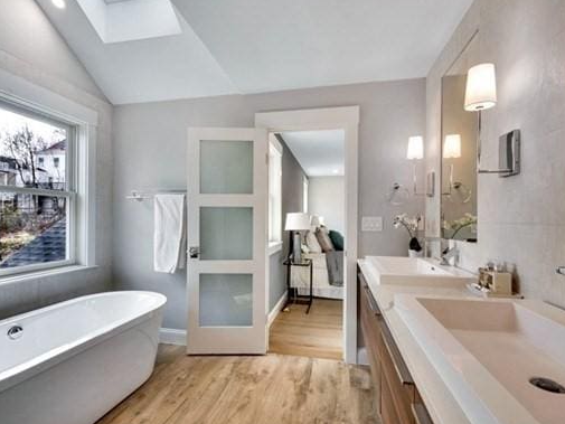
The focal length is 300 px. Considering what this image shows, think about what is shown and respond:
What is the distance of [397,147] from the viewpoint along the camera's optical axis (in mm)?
2432

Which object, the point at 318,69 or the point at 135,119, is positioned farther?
the point at 135,119

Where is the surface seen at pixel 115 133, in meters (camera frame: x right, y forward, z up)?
(-1.68, 2.95, 0.79)

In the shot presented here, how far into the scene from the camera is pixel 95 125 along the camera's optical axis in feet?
8.98

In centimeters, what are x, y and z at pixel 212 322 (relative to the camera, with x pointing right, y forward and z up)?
(-64, 265, -100)

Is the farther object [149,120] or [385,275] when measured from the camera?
[149,120]

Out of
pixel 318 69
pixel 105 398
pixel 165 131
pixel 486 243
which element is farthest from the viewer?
pixel 165 131

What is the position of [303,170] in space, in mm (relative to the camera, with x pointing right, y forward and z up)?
(452, 6341, 890)

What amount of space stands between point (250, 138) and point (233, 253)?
3.40 ft

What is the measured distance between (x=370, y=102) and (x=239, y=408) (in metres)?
2.45

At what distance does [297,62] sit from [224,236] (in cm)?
156

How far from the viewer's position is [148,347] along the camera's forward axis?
2.07m

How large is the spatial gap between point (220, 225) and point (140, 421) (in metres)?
1.48

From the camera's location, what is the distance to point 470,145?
1677 mm

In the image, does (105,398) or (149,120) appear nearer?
(105,398)

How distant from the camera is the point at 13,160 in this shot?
7.16 feet

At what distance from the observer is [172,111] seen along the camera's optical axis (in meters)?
2.85

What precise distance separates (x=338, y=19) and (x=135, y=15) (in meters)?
1.65

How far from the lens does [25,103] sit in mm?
2171

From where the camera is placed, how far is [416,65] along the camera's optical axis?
224cm

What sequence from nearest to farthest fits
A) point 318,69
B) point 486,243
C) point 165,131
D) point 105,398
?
1. point 486,243
2. point 105,398
3. point 318,69
4. point 165,131

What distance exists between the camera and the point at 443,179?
199cm

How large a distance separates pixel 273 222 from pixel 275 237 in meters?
0.24
